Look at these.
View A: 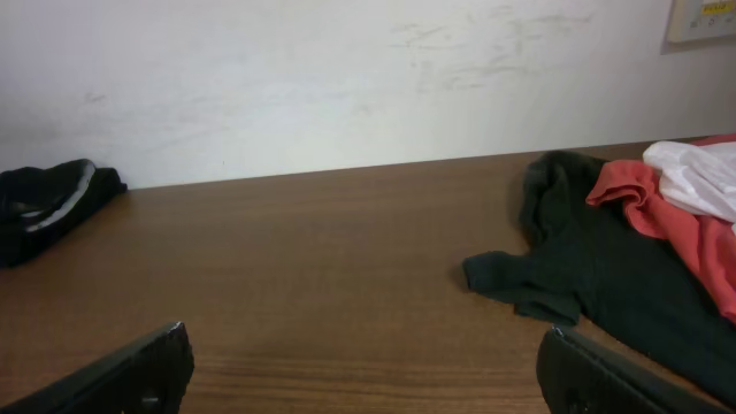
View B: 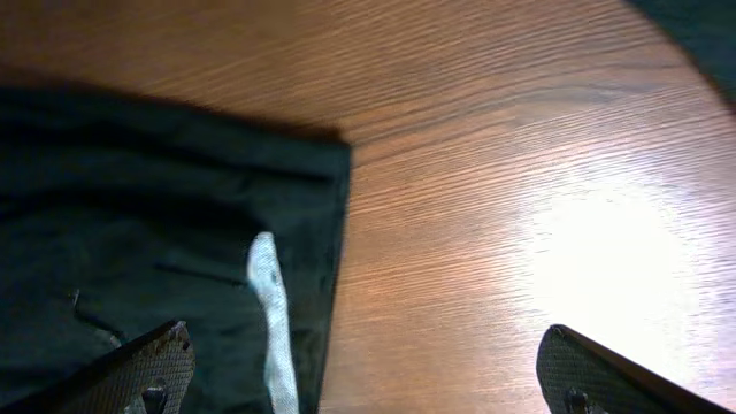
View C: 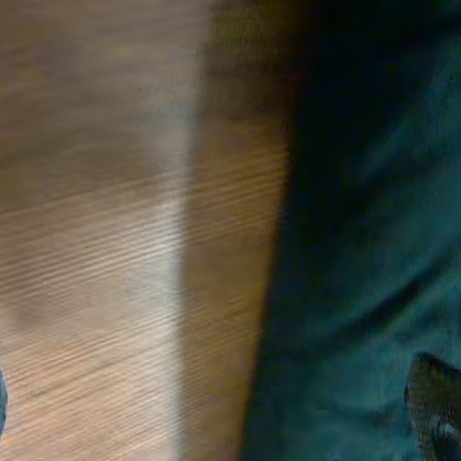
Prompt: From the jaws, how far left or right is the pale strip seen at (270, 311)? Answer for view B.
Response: 65 mm to the left

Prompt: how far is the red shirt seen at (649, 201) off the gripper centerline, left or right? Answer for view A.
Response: 290 mm to the right

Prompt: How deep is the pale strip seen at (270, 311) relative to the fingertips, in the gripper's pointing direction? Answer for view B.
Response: 129 mm

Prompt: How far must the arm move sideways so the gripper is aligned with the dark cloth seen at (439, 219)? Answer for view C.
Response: 98 mm to the right

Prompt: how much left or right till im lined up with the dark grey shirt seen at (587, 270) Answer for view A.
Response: 199 mm to the right

